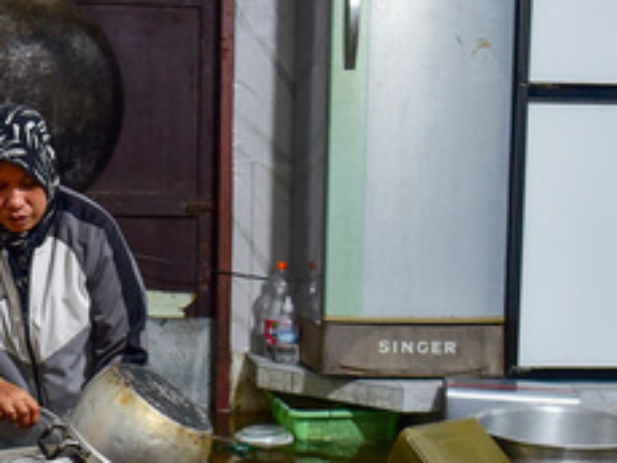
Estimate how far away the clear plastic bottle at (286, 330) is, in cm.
666.8
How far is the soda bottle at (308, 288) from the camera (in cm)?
647.3
